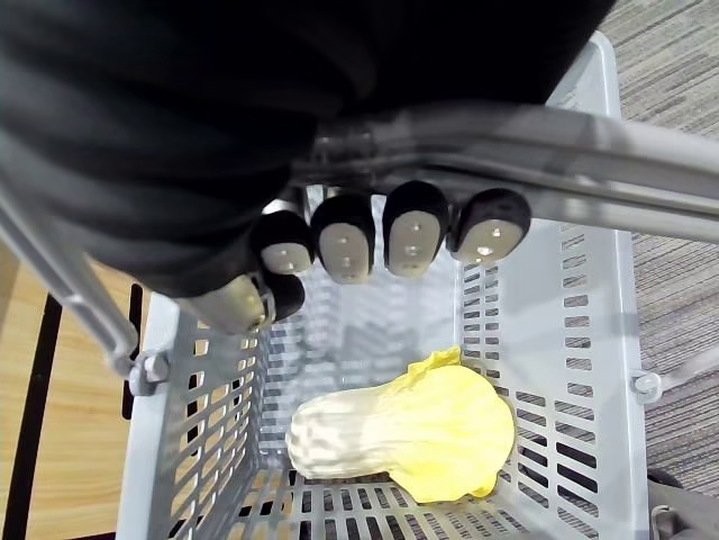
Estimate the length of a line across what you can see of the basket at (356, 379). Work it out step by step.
Actual size ≈ 23.0 cm
Edges: (168, 381), (629, 378)
Size in the image = √((629 - 168)² + (381 - 378)²) = 461 px
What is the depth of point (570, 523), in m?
0.203
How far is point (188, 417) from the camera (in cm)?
17.9
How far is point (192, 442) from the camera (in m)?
0.188
